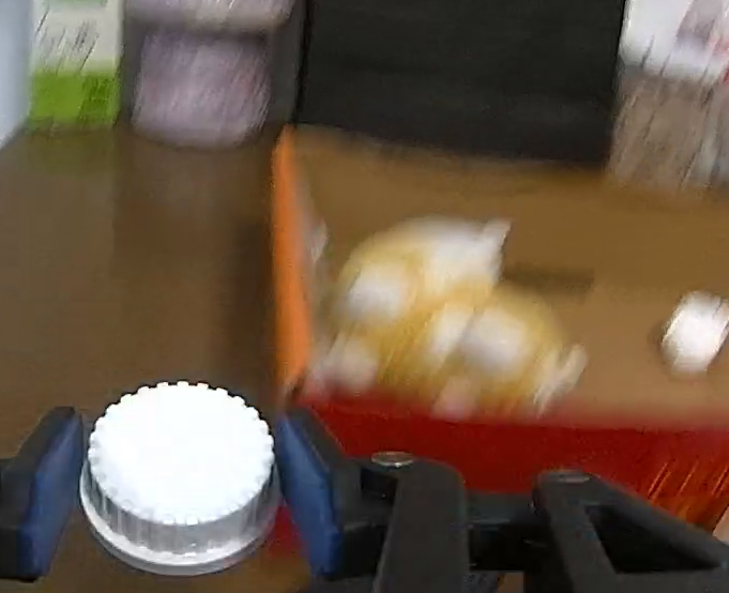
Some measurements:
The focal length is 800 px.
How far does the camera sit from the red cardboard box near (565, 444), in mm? 237
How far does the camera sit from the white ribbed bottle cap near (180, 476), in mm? 133
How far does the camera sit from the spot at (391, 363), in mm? 328
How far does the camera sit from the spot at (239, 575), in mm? 251
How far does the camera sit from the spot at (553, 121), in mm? 648
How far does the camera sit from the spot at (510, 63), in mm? 627
